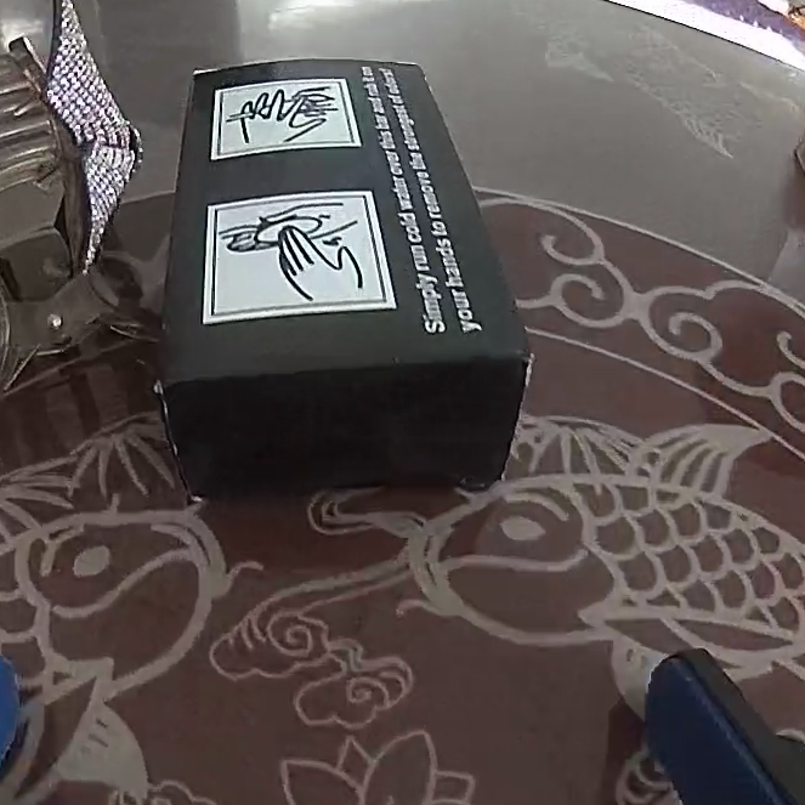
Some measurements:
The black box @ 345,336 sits 0.112 m from the camera.
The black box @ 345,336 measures 0.056 m across.
